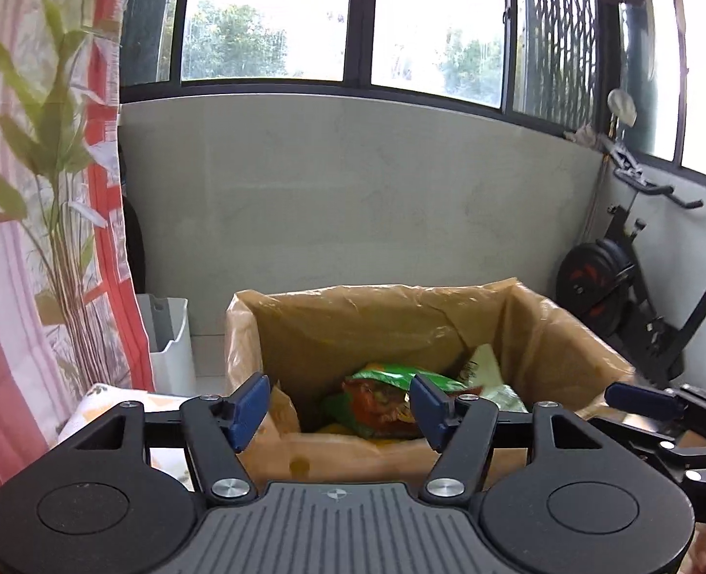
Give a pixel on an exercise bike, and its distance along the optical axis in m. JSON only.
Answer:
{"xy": [637, 276], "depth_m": 1.200}

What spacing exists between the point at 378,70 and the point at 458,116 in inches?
14.90

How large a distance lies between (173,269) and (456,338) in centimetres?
124.4

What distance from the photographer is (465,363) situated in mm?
385

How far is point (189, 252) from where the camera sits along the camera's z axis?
1.30 metres

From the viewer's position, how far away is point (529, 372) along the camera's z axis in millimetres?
343

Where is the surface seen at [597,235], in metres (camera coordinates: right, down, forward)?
(1.310, -0.279, 1.617)

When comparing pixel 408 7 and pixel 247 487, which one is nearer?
pixel 247 487

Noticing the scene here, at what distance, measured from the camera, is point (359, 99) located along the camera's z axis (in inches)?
48.28

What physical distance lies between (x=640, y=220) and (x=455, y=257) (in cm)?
88.9

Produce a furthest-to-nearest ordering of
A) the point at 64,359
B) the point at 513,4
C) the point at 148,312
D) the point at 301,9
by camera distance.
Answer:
1. the point at 513,4
2. the point at 301,9
3. the point at 148,312
4. the point at 64,359

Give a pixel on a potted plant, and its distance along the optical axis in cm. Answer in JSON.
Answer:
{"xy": [52, 209], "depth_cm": 37.6}

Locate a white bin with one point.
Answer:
(169, 335)

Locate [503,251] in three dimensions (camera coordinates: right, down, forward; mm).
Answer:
(721, -171, 1643)

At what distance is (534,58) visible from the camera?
4.775ft

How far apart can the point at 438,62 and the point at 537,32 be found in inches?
28.49

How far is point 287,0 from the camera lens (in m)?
1.11

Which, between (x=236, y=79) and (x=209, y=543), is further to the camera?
(x=236, y=79)

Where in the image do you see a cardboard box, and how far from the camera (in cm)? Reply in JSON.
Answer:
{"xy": [295, 340], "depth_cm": 33.0}

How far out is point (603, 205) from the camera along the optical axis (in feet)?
5.12

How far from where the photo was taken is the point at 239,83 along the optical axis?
119.5 cm
